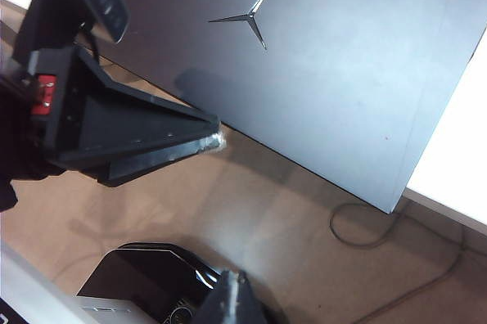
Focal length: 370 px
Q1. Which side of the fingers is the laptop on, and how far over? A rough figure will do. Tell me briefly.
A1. Roughly 0.06 meters right for the laptop.

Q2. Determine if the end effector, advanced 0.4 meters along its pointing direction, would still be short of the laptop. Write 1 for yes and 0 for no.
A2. 0

